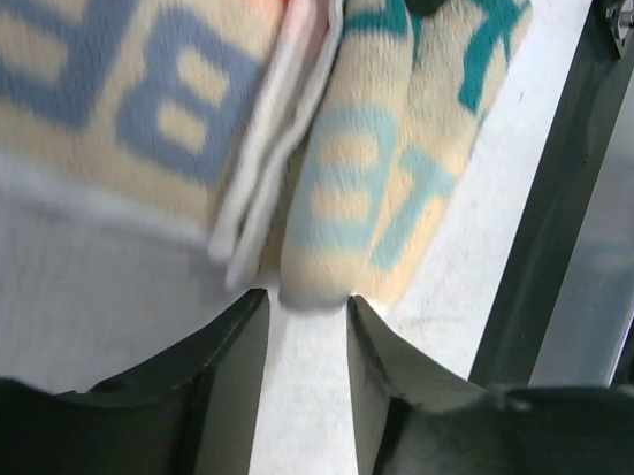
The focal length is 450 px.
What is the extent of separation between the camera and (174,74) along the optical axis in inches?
4.88

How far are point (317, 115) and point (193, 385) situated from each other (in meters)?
0.09

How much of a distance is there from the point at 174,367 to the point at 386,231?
0.09 meters

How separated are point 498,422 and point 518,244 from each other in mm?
313

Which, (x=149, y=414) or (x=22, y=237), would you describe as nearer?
(x=149, y=414)

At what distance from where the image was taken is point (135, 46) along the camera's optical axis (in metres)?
0.12

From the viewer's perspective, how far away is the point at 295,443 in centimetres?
19.8

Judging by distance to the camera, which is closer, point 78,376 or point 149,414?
point 149,414

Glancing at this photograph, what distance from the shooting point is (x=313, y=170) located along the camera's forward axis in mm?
132

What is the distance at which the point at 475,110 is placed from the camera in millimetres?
154

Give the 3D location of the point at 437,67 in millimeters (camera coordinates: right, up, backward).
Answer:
(38, 54, -144)

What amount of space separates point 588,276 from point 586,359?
0.15 meters

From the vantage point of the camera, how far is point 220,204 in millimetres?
144

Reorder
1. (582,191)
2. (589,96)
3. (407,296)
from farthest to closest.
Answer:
(582,191), (589,96), (407,296)

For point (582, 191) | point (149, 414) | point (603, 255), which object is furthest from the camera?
point (603, 255)

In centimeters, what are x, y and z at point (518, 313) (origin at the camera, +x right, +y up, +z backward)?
(15.8, -6.0, -35.1)

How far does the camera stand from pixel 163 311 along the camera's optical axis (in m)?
0.14

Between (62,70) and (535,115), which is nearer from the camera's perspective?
(62,70)

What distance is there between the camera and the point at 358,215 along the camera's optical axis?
5.18 inches

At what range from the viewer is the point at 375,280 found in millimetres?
162

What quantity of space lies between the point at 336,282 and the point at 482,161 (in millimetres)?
159

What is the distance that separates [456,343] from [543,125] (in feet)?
0.51

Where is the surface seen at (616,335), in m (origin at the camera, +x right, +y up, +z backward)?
(0.448, -0.146, -0.662)
